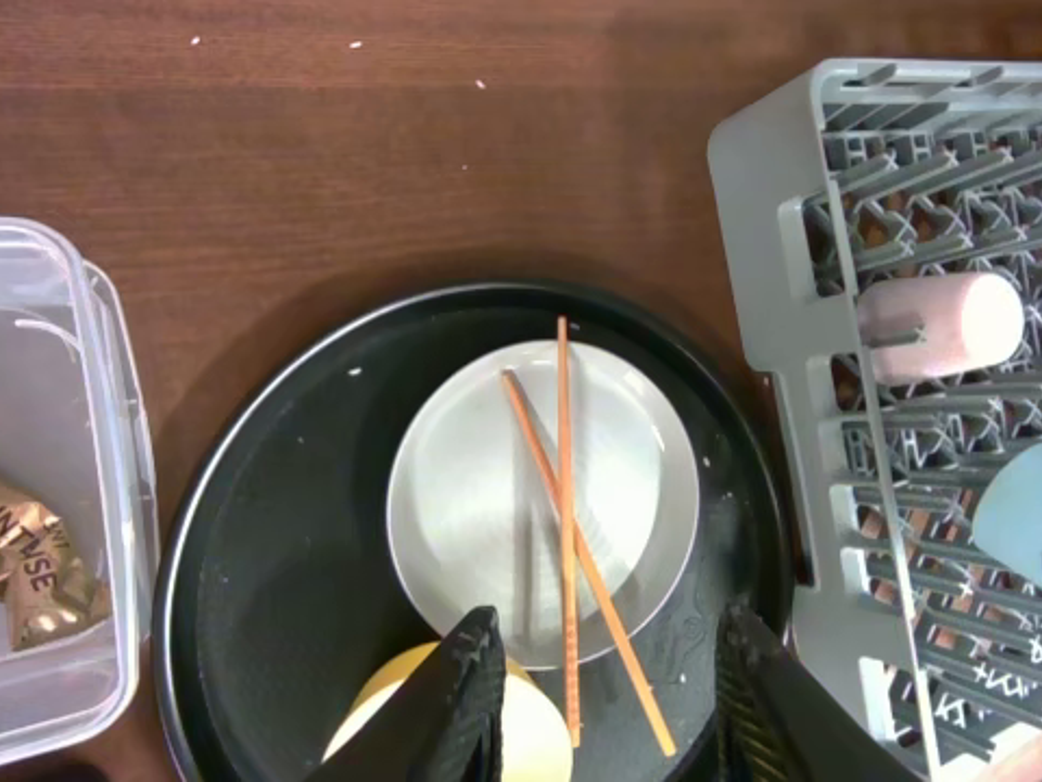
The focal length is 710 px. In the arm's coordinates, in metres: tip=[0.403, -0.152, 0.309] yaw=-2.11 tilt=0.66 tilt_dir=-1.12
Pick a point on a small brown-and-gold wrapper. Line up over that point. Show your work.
Small brown-and-gold wrapper: at (3, 535)
Where the gripper would land: (387, 500)
Error right in the picture ≈ -0.159 m
Error up in the picture ≈ -0.012 m
Picture right, in the arm's axes = (cos(yaw), sin(yaw)) = (cos(-2.11), sin(-2.11)) = (-0.513, -0.858)
Picture up, in the arm's axes = (-sin(yaw), cos(yaw)) = (0.858, -0.513)
Move = error right · picture right + error up · picture up = -0.159 · (-0.513, -0.858) + (-0.012) · (0.858, -0.513) = (0.071, 0.143) m
Goal = tip + move = (0.403, -0.152) + (0.071, 0.143) = (0.474, -0.009) m
Length of the move = √(0.071² + 0.143²) = 0.160 m
Lined up before moving (within 0.02 m)? 0.160 ≥ 0.02, so no
